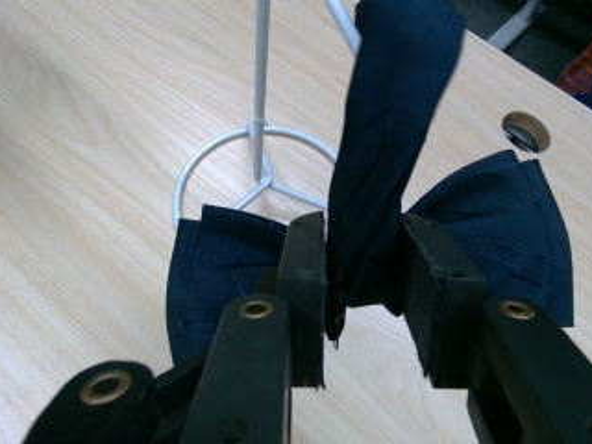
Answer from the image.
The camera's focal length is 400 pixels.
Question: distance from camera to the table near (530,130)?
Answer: 381 millimetres from the camera.

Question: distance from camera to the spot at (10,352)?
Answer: 244 millimetres from the camera.

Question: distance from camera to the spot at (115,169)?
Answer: 303 millimetres from the camera.

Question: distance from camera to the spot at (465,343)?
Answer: 74 millimetres from the camera.

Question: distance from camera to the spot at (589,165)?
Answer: 352 millimetres from the camera.

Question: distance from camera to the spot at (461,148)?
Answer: 344 millimetres from the camera.

